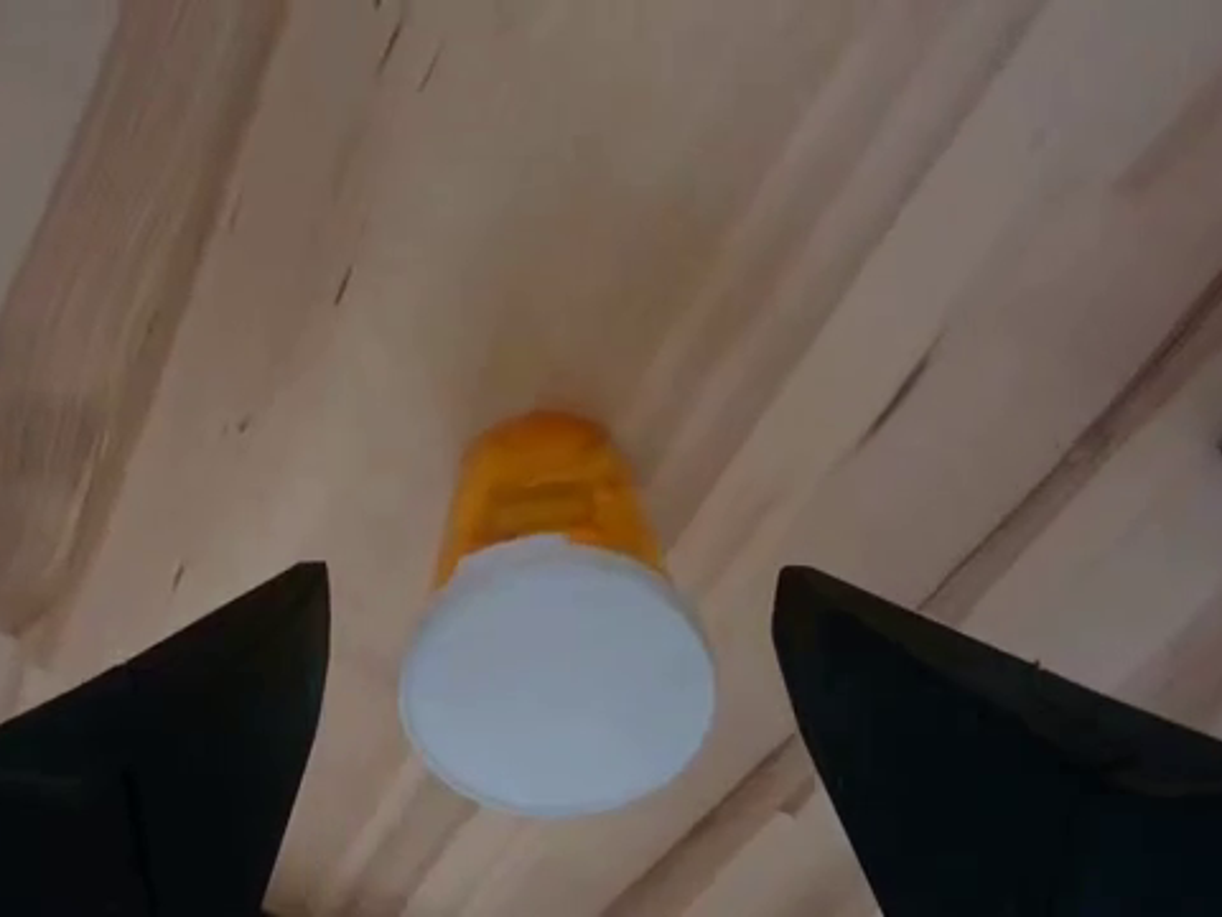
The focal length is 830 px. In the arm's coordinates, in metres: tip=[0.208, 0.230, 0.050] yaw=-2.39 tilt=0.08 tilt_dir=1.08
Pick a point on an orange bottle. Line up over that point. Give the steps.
Orange bottle: pixel (551, 648)
Where the gripper would land: (570, 609)
Gap right in the image ≈ -0.003 m
Gap up in the image ≈ -0.004 m
Image right, in the arm's axes = (cos(yaw), sin(yaw)) = (cos(-2.39), sin(-2.39)) = (-0.731, -0.683)
Image up, in the arm's axes = (-sin(yaw), cos(yaw)) = (0.683, -0.731)
Move = gap right × image right + gap up × image up = -0.003 × (-0.731, -0.683) + (-0.004) × (0.683, -0.731) = (-0.001, 0.005) m
Target = tip + move = (0.208, 0.230) + (-0.001, 0.005) = (0.207, 0.235) m
Distance to move = √((-0.001)² + 0.005²) = 0.005 m
Lined up before the move (within 0.02 m)? 0.005 < 0.02, so yes
